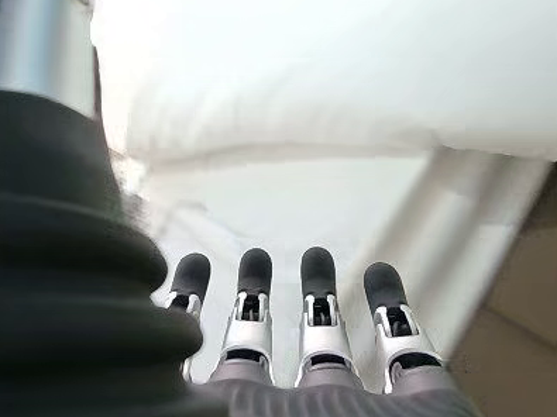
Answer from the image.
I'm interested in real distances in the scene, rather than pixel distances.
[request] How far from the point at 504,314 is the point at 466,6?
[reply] 34.7 centimetres
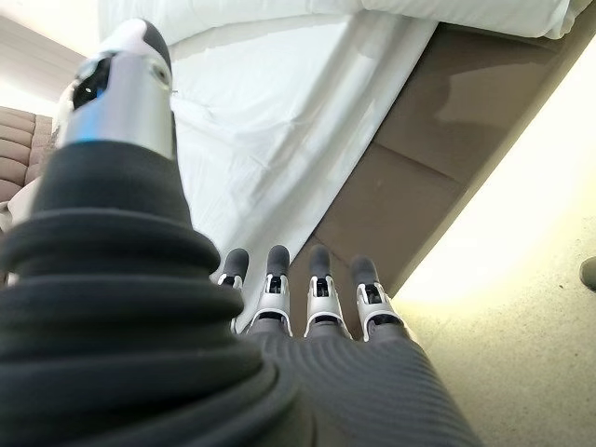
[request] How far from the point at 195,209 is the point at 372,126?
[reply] 37.4 centimetres
